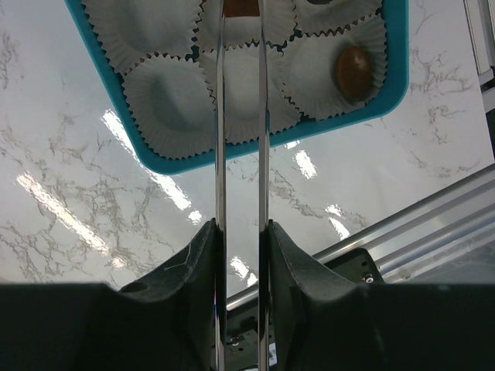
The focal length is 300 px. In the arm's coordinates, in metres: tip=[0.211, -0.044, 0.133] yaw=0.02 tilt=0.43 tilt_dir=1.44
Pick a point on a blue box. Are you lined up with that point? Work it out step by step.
Blue box: pixel (394, 11)
Where the gripper would land: (233, 148)
Offset right in the image: about 0.102 m
Offset up in the image: about 0.100 m
Image right, in the arm's axes = (cos(yaw), sin(yaw)) = (cos(0.02), sin(0.02)) = (1.000, 0.020)
Image up, in the arm's axes = (-sin(yaw), cos(yaw)) = (-0.020, 1.000)
Move = offset right * image right + offset up * image up = 0.102 * (1.000, 0.020) + 0.100 * (-0.020, 1.000) = (0.100, 0.102) m
Goal = tip + move = (0.211, -0.044) + (0.100, 0.102) = (0.311, 0.058) m
Length of the move = sqrt(0.100^2 + 0.102^2) = 0.143 m
Lined up (within 0.02 m)? 0.143 >= 0.02, so no
